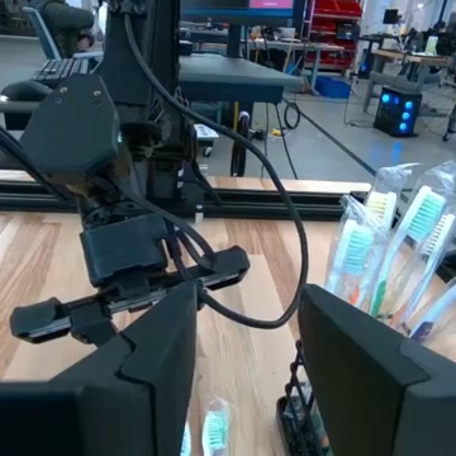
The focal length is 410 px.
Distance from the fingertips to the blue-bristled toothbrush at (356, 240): 118 mm.
